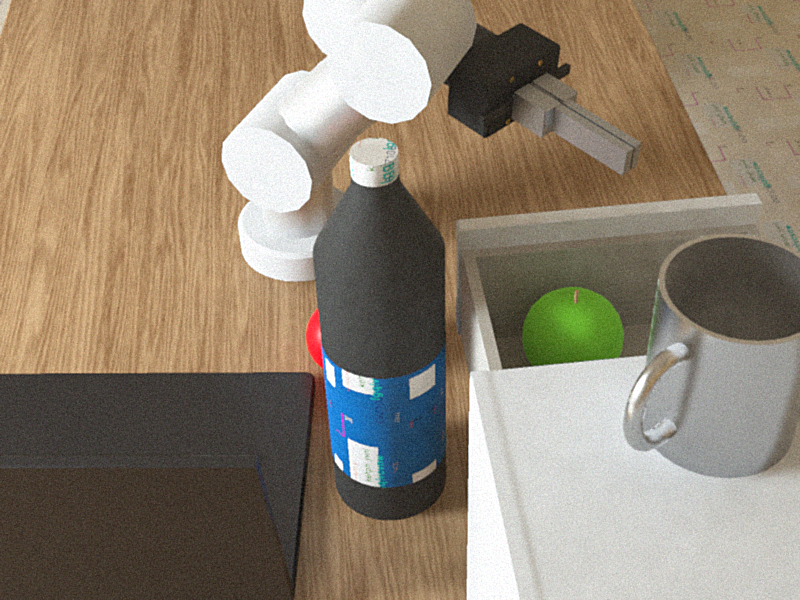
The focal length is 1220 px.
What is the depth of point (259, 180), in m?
1.08
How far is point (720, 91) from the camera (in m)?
2.46
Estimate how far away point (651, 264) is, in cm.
86.0
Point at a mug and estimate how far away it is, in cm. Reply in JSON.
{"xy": [716, 377], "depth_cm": 60.3}
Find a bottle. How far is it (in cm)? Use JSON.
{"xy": [383, 340], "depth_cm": 80.1}
